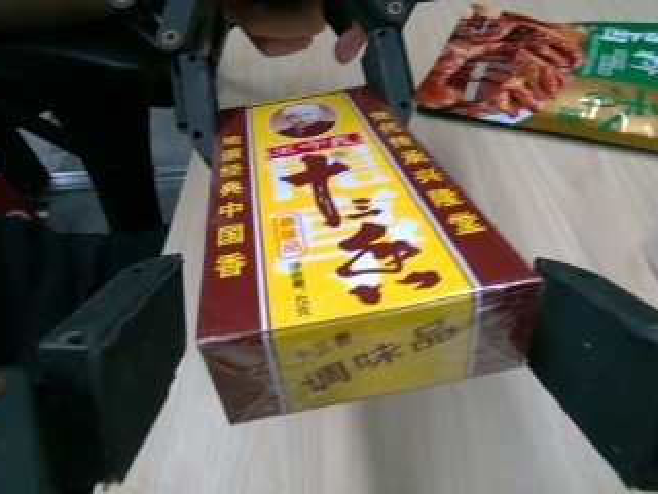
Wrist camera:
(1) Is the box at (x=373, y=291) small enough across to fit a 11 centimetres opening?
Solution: yes
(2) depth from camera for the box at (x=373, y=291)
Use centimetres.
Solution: 8.2
